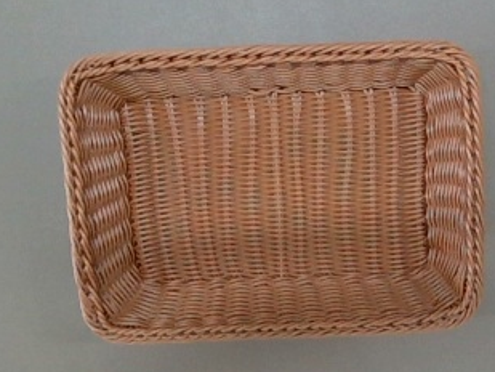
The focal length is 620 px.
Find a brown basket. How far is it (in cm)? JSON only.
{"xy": [265, 191], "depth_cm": 57.1}
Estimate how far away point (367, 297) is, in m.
0.56
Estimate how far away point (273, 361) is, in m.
0.60
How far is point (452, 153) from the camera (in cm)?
53.5
